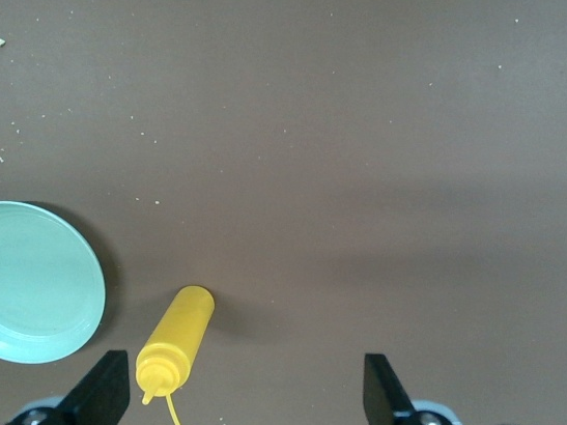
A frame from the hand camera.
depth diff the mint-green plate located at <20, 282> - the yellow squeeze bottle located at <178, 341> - 107 mm
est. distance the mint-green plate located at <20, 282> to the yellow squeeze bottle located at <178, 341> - 246 mm
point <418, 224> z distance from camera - 453 mm
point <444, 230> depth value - 455 mm
